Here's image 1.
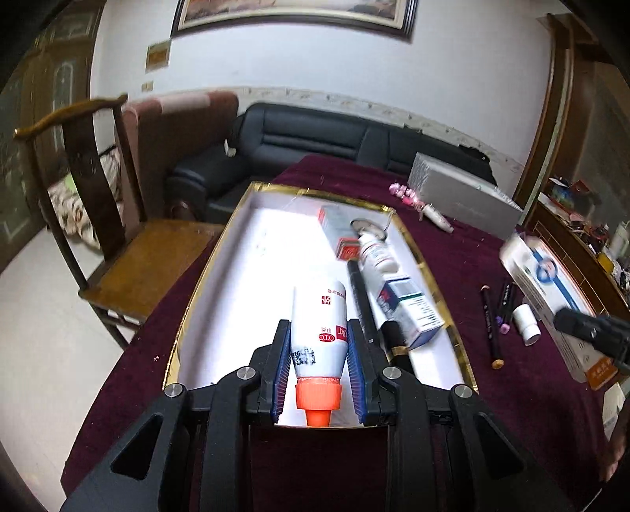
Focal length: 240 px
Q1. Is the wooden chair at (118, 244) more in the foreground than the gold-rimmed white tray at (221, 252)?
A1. No

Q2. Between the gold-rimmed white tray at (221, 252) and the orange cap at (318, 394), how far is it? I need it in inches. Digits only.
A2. 6.9

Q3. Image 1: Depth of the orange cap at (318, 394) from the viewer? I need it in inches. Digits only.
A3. 3.5

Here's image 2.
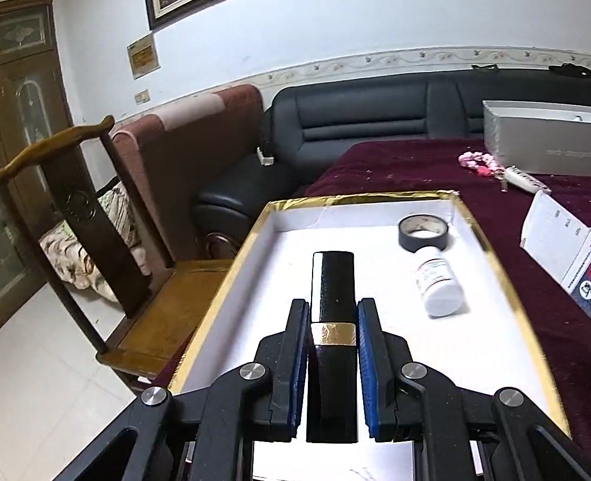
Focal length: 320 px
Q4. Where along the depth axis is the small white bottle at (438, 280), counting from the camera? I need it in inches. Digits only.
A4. 8.9

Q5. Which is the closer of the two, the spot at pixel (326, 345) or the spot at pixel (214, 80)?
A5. spot at pixel (326, 345)

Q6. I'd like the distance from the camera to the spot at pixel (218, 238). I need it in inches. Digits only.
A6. 52.3

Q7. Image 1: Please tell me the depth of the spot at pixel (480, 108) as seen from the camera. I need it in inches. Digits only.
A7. 45.1

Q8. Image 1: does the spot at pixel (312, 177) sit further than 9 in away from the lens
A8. Yes

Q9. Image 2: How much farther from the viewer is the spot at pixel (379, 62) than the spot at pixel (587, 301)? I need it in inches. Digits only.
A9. 53.0

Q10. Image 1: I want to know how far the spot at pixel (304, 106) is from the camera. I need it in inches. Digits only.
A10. 53.3

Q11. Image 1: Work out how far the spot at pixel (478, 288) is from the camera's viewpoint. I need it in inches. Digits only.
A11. 12.2

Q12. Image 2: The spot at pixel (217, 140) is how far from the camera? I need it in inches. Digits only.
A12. 56.3

